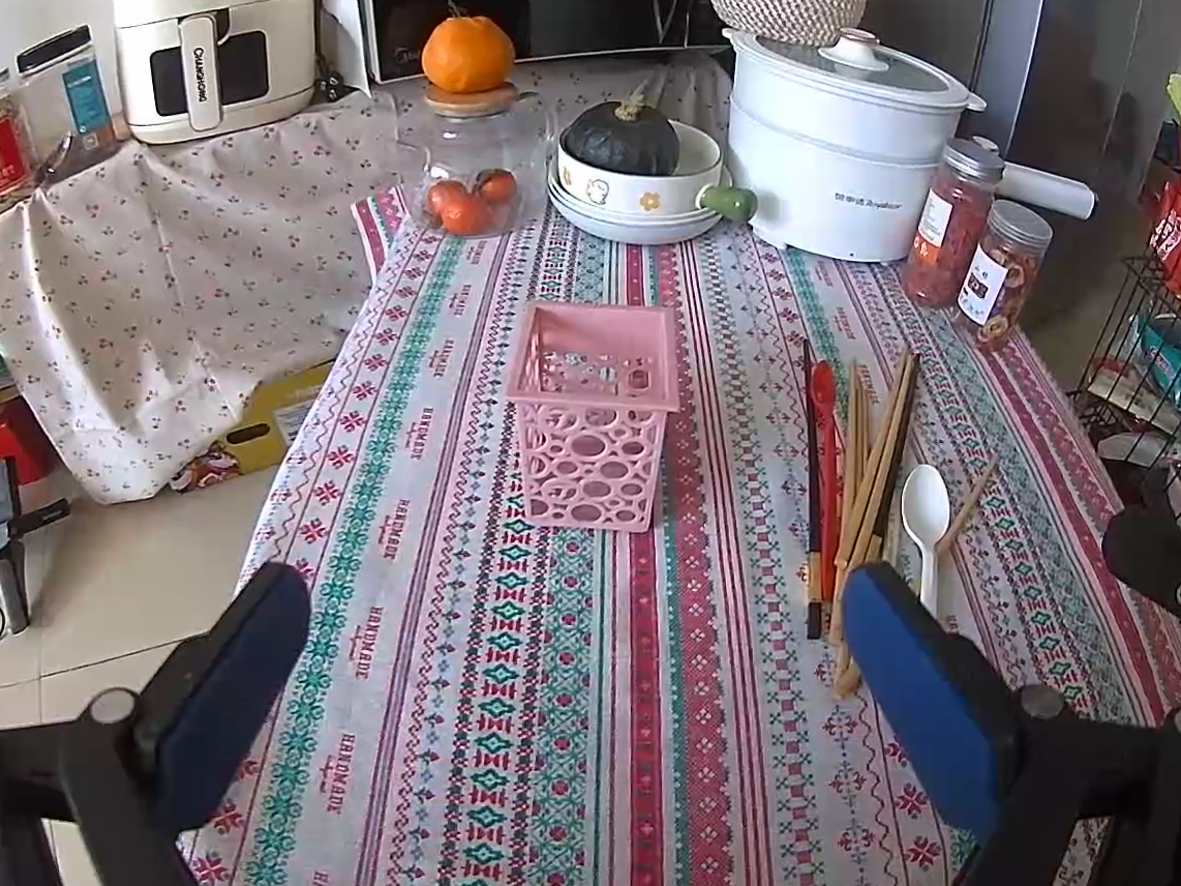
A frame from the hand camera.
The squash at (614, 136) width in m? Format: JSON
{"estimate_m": 0.098}
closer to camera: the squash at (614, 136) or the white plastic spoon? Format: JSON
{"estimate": "white plastic spoon"}
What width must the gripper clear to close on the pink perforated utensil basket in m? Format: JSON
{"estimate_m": 0.068}
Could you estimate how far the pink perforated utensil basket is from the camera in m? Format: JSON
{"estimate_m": 0.353}
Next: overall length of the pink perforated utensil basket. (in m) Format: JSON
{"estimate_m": 0.118}
